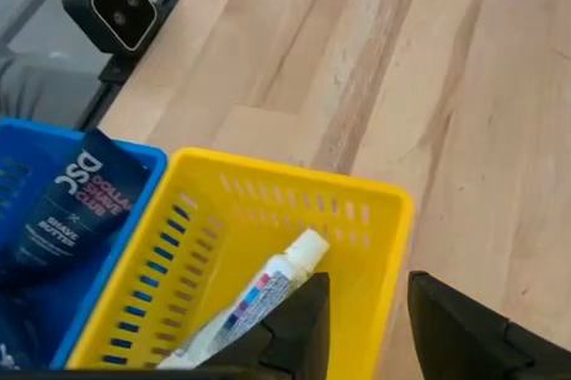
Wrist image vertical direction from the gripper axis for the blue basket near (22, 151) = up
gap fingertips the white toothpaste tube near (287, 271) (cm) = 8.4
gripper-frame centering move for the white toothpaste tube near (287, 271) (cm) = left by 3.1, down by 3.3
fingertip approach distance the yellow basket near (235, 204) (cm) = 10.2
